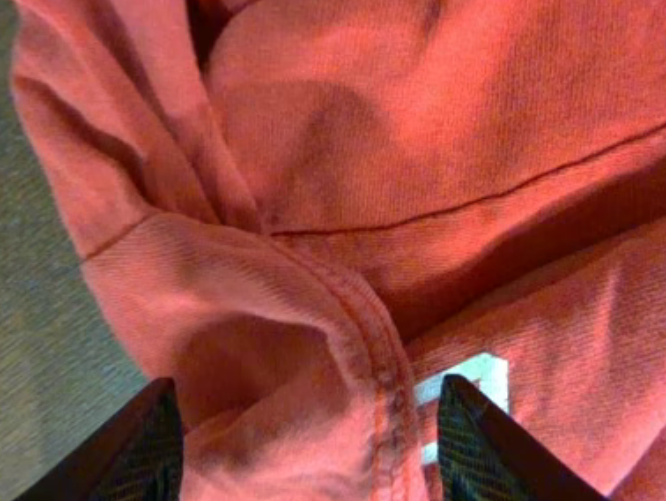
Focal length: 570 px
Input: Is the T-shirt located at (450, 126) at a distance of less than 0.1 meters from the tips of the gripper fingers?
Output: Yes.
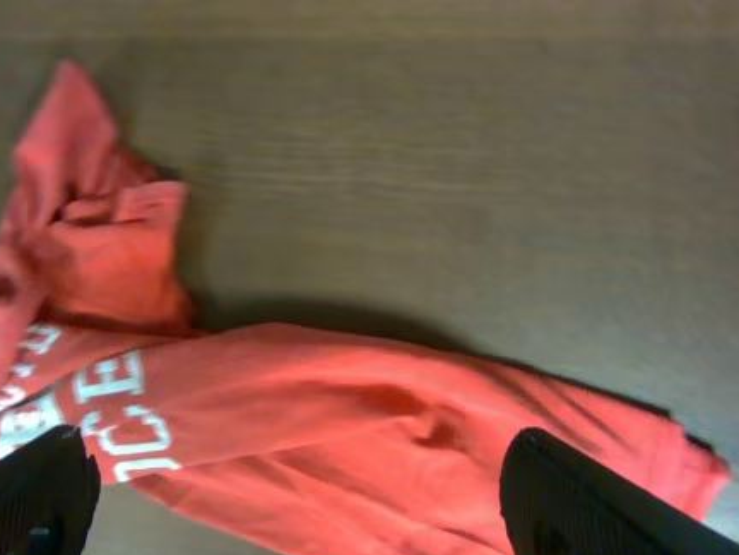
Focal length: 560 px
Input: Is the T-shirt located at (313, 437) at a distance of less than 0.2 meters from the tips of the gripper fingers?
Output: No.
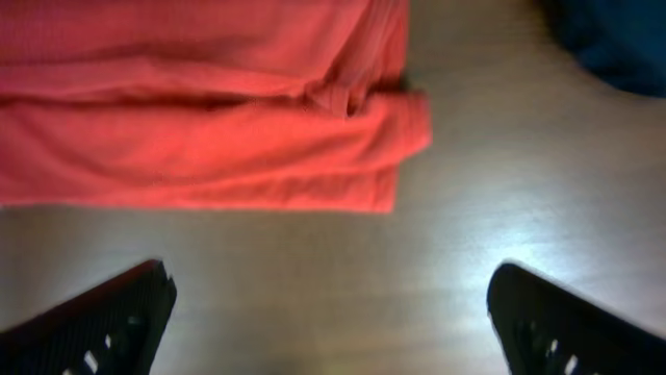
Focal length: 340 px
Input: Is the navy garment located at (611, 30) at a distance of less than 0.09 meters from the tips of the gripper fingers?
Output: No.
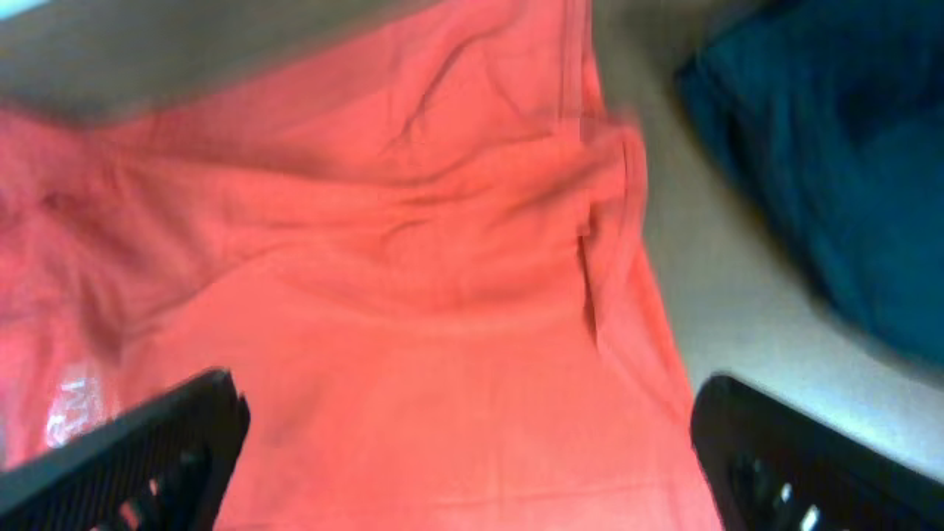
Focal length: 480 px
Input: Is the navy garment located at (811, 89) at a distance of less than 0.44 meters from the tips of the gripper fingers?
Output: Yes.
